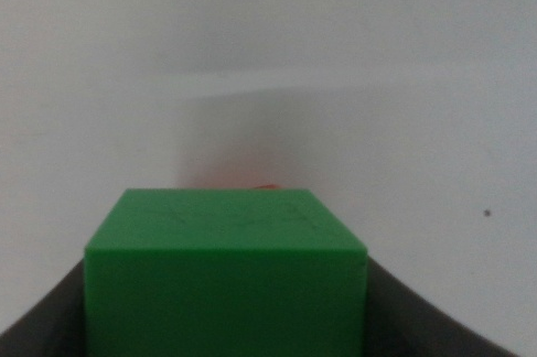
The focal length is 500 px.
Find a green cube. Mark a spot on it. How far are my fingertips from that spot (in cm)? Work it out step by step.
Where the fingertips would meet: pixel (221, 288), depth ≈ 11.9 cm
Green cube: pixel (225, 269), depth ≈ 10.2 cm
Forward = object depth - fingertip depth = 10.2 - 11.9 = -1.7 cm
Right of the fingertips ≈ 0.0 cm
Down from the fingertips ≈ -0.9 cm
Straight-line distance = sqrt(forward^2 + right^2 + down^2) = sqrt((-1.7)^2 + 0.0^2 + (-0.9)^2) = 1.9 cm
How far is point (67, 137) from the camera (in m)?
0.23
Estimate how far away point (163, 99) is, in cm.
23.5
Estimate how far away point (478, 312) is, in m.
0.25
